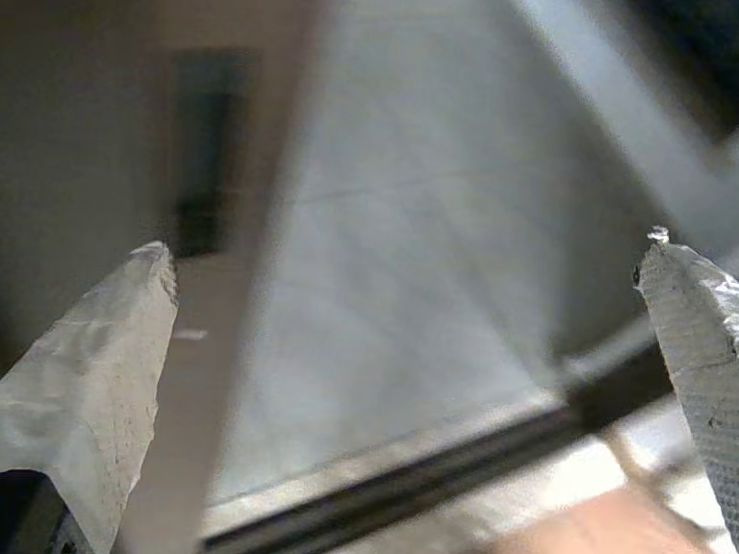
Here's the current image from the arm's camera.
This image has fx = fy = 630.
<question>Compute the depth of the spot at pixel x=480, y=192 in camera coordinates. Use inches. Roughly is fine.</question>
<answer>63</answer>
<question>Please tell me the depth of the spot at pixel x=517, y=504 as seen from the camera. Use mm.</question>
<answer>1209</answer>
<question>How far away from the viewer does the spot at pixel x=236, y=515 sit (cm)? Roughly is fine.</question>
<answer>109</answer>
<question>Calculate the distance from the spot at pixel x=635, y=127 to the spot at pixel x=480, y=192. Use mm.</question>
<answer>477</answer>
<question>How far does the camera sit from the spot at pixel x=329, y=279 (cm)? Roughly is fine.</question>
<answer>137</answer>
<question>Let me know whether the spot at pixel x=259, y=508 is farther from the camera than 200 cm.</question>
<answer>nope</answer>
